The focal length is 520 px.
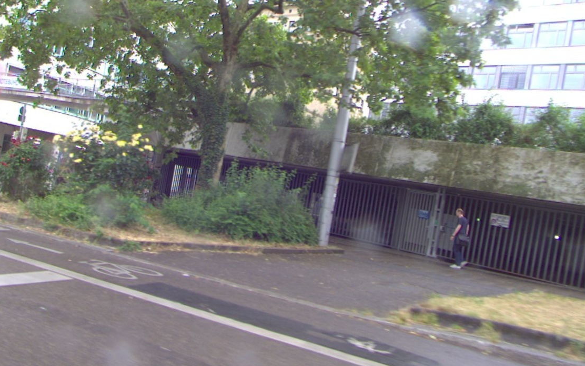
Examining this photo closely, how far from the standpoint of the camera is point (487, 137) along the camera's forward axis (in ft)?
61.6

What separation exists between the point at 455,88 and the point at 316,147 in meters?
8.97

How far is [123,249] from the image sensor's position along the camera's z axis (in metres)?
9.55

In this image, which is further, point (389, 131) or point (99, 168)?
point (389, 131)

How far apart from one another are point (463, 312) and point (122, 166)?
7.46 meters

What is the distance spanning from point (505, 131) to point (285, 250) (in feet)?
31.5

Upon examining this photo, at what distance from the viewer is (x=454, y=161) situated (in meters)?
18.8

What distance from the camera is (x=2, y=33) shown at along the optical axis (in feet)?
60.6

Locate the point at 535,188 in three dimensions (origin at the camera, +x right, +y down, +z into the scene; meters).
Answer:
(7.51, 0.17, 17.27)

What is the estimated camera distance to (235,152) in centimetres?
2396

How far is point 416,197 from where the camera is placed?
2075 cm

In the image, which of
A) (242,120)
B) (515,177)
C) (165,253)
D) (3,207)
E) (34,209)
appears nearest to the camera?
(165,253)

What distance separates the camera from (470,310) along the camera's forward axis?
26.3ft

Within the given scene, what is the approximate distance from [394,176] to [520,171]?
4.11 meters

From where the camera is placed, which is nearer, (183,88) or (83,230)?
(83,230)

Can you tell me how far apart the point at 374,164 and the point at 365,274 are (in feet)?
28.7

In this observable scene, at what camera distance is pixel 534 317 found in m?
8.08

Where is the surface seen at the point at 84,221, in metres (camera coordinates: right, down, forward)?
(-4.34, 0.79, 10.43)

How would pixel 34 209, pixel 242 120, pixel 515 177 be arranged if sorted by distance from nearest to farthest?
pixel 34 209, pixel 515 177, pixel 242 120

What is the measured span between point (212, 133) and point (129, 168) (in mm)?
5424

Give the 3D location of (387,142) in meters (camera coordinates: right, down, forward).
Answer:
(3.54, -1.45, 20.25)

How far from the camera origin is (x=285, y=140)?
2271cm

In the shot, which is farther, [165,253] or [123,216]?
[123,216]
